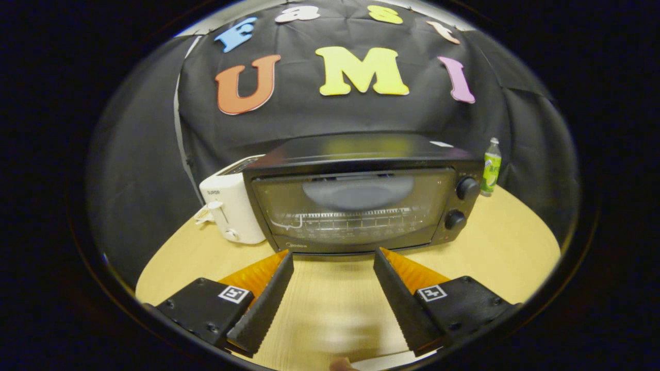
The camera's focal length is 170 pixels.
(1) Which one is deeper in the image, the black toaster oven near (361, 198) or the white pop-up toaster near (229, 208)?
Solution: the white pop-up toaster
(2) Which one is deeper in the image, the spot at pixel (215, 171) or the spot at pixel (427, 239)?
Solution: the spot at pixel (215, 171)
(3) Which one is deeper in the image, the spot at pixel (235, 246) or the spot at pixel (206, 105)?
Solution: the spot at pixel (206, 105)
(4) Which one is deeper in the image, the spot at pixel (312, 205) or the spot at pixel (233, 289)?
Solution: the spot at pixel (312, 205)
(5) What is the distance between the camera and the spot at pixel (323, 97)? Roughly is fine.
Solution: roughly 52 centimeters
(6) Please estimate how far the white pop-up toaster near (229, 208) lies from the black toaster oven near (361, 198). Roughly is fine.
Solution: roughly 23 centimeters
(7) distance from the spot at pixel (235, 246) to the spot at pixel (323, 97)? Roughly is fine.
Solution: roughly 60 centimeters
